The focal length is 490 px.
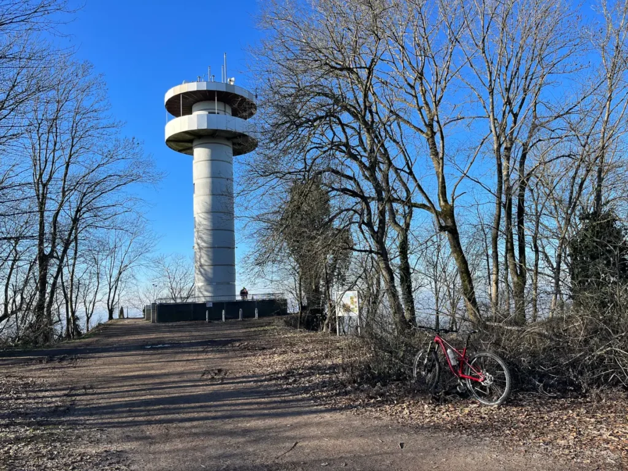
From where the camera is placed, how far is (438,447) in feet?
17.1

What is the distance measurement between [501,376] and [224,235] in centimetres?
2968

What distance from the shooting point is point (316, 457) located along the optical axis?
16.6ft

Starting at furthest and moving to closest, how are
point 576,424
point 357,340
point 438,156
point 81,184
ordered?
point 81,184
point 438,156
point 357,340
point 576,424

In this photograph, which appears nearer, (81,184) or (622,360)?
(622,360)

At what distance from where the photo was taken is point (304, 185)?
1298 cm

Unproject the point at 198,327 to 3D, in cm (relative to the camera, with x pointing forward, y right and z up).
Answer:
(2598, -613, -486)

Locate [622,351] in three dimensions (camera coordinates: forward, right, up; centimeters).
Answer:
(685, 432, -162)

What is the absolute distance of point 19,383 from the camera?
32.9 ft

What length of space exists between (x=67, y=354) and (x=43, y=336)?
4.80 meters

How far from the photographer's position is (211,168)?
34875 millimetres

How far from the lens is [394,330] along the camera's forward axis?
8.57 m

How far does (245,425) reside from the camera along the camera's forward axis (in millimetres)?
6457

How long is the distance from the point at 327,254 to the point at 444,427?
7.49 meters

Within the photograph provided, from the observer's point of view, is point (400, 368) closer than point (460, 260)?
Yes

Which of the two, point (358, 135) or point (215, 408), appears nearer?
point (215, 408)

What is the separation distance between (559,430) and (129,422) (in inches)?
218

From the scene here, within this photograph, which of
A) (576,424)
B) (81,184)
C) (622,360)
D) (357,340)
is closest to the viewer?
(576,424)

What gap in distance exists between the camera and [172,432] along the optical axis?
6.26 meters

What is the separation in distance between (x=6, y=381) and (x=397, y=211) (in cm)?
1043

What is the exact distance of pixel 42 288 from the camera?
2103 cm

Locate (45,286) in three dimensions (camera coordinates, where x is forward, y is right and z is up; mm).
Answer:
(21234, -11656, -2193)

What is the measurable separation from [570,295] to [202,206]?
29.3 meters
